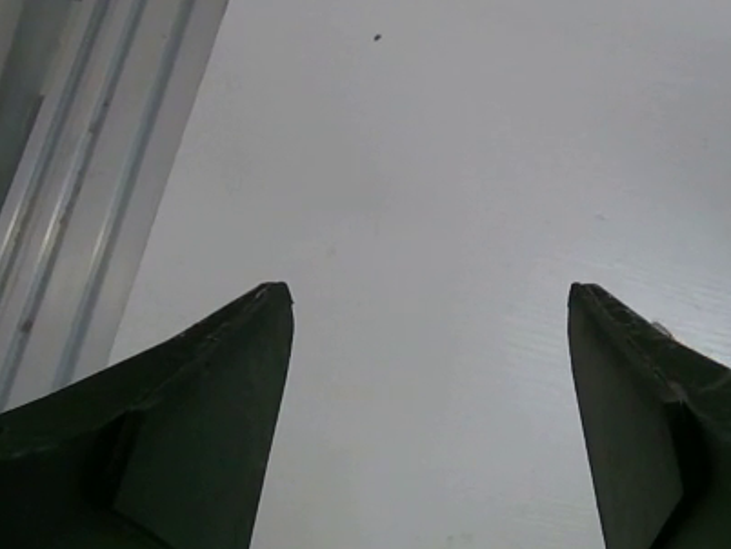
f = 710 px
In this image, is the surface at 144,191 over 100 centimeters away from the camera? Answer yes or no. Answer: No.
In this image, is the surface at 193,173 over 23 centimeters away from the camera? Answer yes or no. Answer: Yes.
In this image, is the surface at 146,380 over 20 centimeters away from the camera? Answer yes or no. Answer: No.
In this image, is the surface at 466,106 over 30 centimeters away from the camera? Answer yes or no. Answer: Yes.
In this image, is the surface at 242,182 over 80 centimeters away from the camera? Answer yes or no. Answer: No.
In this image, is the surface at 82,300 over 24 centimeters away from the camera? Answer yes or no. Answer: Yes.
